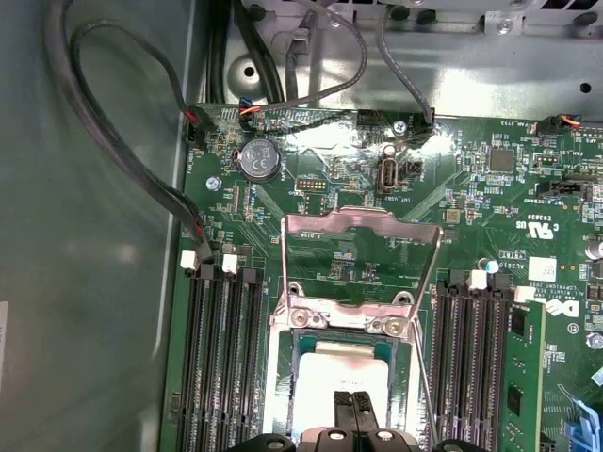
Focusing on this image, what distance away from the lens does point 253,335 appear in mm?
189

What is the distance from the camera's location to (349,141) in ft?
0.636

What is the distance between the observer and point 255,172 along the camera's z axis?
191mm

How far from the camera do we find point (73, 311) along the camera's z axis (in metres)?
0.123

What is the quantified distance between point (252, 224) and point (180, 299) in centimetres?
5.4

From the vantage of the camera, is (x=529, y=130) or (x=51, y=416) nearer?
(x=51, y=416)

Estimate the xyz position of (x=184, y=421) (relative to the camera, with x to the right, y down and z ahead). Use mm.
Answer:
(-59, 97, 188)

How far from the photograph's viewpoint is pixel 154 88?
0.167 metres

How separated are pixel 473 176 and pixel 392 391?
114mm

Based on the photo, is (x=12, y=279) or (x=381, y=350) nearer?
(x=12, y=279)

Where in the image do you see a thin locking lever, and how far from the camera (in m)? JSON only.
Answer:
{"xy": [425, 376], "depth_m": 0.181}

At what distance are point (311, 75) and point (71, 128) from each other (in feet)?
0.451

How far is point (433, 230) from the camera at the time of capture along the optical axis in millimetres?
139

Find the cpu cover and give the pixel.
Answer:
(363, 223)

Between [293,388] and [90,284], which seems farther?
[293,388]

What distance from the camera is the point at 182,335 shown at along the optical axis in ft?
0.635

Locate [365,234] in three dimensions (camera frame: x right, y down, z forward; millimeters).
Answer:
(32, 3, 190)

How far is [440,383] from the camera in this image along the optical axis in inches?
7.11

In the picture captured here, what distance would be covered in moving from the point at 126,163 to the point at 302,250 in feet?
0.322
